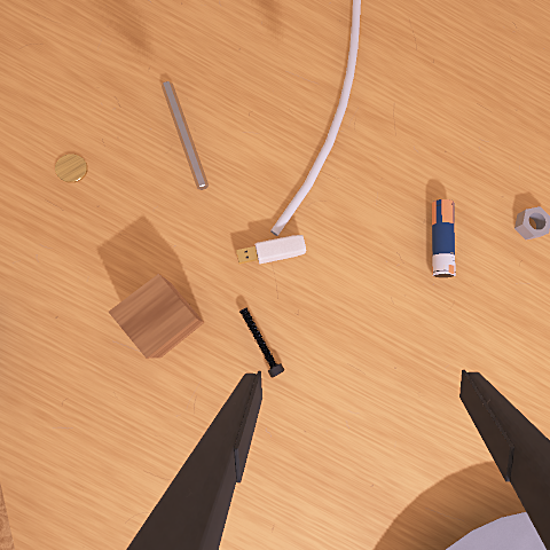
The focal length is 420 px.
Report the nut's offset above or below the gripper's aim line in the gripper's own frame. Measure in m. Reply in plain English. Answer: Go 0.022 m up.
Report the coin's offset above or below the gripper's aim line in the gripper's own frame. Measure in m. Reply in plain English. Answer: Go 0.058 m up.
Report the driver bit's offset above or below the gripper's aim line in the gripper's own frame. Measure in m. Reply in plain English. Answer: Go 0.077 m up.
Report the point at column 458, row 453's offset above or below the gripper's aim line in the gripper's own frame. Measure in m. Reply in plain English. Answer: Go 0.112 m down.
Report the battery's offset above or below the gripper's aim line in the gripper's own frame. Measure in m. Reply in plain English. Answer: Go 0.014 m up.
